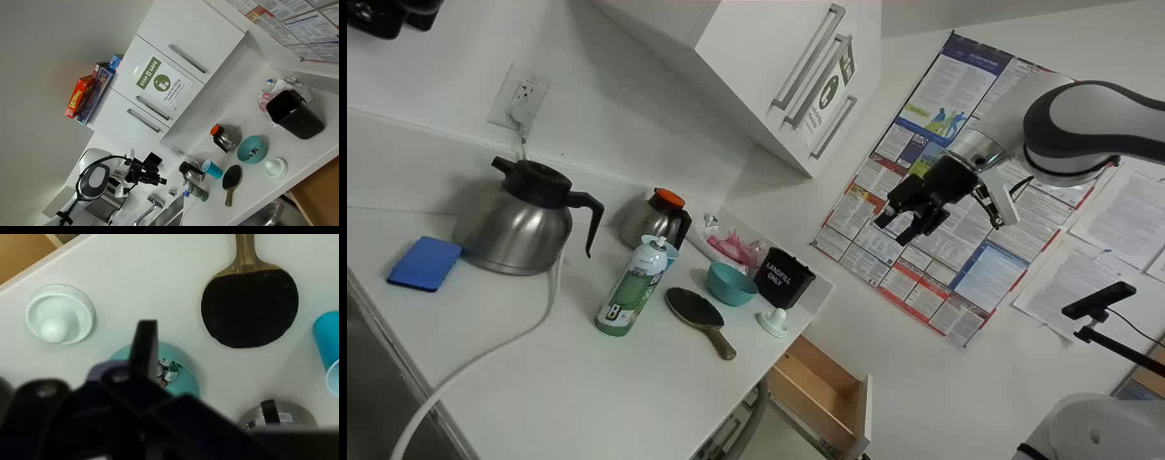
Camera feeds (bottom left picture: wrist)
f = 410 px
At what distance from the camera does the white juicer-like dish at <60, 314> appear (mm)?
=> 612 millimetres.
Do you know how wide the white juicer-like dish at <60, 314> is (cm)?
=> 10 centimetres.
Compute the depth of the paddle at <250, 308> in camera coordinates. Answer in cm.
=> 66 centimetres.
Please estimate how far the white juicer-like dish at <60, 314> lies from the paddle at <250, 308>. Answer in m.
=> 0.29 metres.
